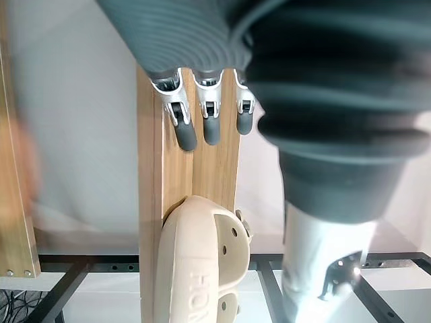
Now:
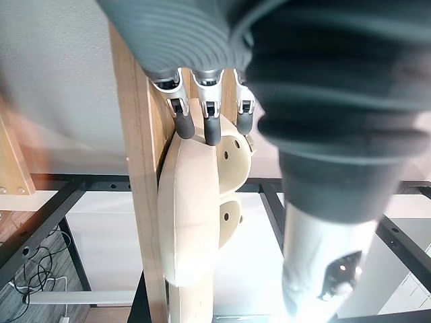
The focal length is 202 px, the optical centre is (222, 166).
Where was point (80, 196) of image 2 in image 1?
[84, 277]
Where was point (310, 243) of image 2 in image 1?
on the gripper
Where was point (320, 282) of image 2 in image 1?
on the gripper
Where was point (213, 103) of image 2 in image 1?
on the gripper
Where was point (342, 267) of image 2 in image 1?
on the gripper
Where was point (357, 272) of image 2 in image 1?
on the gripper
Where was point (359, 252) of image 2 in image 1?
on the gripper
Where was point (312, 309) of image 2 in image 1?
on the gripper
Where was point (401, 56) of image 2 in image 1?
on the gripper
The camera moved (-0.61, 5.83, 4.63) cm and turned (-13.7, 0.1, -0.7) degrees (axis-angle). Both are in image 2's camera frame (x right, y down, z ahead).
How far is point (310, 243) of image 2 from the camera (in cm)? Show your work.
In image 1: it moves with the camera, so can't triangulate
Depth: about 6.6 cm
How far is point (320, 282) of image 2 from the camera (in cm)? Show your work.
In image 1: it moves with the camera, so can't triangulate
Depth: about 7.0 cm
